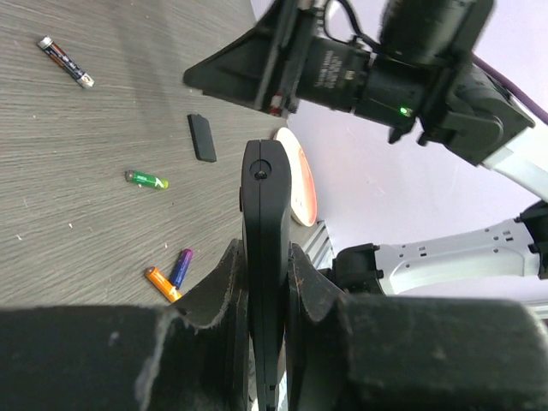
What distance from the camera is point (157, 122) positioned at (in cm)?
34.6

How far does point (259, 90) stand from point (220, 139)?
0.621ft

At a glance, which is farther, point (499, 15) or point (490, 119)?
point (499, 15)

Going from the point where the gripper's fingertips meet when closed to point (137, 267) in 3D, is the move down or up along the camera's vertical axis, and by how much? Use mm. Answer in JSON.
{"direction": "down", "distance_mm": 32}

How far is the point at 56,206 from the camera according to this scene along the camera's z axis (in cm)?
22.7

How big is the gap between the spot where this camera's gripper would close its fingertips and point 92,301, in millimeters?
157

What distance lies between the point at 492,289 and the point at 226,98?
74.7 cm

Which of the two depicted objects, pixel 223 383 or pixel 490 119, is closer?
pixel 223 383

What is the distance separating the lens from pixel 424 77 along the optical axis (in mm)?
270

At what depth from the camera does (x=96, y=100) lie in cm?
27.9

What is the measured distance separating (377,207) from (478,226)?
221 millimetres

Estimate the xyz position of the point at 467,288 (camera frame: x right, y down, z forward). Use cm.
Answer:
(44.0, 18.4, 76.0)

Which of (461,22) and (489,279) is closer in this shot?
(461,22)

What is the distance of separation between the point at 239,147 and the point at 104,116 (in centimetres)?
24.5

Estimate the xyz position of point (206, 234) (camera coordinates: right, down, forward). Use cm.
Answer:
(-7.7, 3.0, 37.9)

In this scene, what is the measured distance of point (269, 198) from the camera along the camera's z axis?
87 mm

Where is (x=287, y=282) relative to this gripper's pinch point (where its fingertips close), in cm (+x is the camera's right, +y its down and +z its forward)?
(0.7, 0.3, -5.2)

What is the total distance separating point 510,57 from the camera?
2.127 feet

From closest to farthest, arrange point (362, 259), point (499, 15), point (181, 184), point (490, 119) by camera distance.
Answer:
point (490, 119), point (181, 184), point (362, 259), point (499, 15)

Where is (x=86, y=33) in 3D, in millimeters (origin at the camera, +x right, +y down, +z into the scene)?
(-162, -150, 286)

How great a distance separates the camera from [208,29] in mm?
507

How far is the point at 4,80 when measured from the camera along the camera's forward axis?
21.4cm

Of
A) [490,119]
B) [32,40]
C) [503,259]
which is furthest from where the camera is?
[503,259]

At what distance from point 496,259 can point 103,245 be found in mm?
441

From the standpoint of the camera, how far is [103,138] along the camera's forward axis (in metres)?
0.276

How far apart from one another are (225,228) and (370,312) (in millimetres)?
391

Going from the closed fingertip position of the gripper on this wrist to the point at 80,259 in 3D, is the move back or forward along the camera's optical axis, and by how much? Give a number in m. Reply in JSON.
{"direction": "forward", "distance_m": 0.083}
